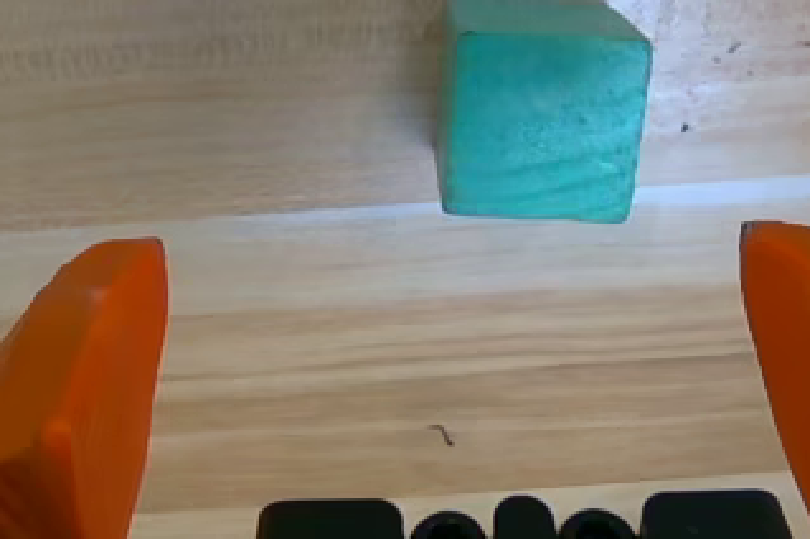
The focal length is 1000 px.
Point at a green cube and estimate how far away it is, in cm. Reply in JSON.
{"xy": [542, 110], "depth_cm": 20.7}
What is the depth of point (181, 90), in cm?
24.8
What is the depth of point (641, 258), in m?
0.265
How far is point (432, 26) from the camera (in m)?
0.242
